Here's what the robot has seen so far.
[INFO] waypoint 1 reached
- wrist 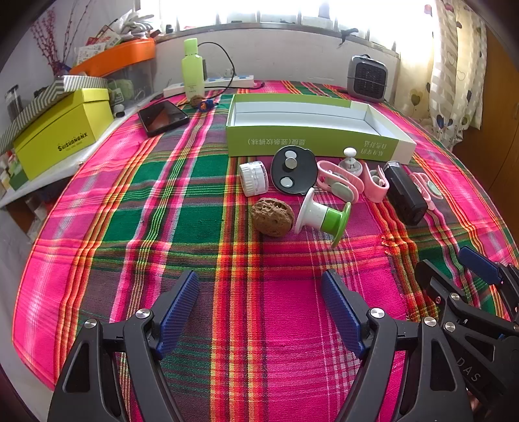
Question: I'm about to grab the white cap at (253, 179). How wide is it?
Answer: 2.1cm

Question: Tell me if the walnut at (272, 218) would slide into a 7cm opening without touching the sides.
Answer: yes

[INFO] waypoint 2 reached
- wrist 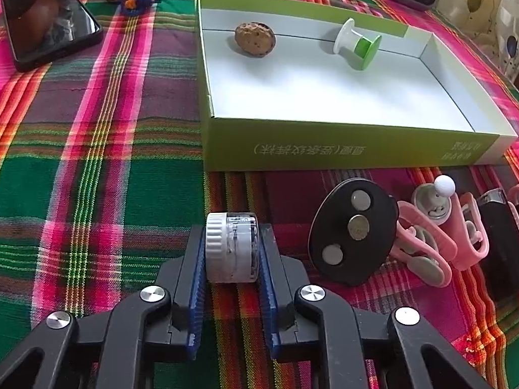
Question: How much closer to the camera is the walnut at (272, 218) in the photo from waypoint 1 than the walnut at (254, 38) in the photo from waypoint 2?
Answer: 8.0cm

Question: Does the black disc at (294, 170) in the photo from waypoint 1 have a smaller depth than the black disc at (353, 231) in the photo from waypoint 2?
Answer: no

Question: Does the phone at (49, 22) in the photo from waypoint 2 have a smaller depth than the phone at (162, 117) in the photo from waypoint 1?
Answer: yes

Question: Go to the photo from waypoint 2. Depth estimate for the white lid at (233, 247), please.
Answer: 10.3cm

